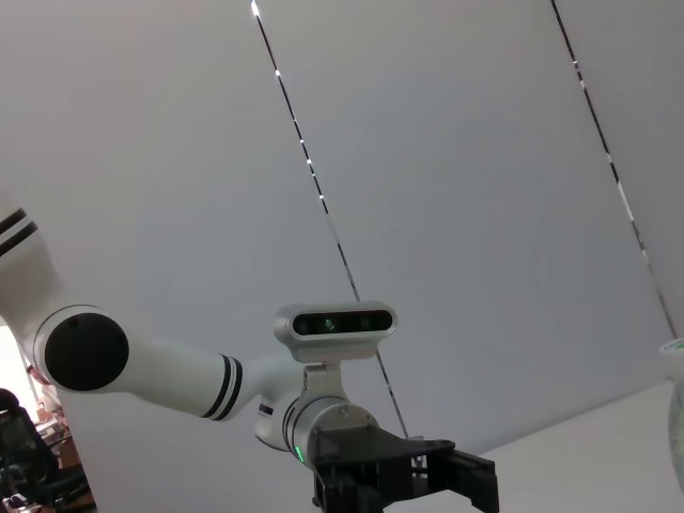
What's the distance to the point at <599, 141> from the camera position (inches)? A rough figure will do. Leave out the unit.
36

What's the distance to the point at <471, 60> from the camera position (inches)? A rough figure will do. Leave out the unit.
35

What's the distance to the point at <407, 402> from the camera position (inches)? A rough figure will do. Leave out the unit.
35

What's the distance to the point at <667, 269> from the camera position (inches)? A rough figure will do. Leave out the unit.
35

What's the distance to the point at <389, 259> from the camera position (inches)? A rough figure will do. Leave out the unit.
35

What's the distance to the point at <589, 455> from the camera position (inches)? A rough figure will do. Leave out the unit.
30

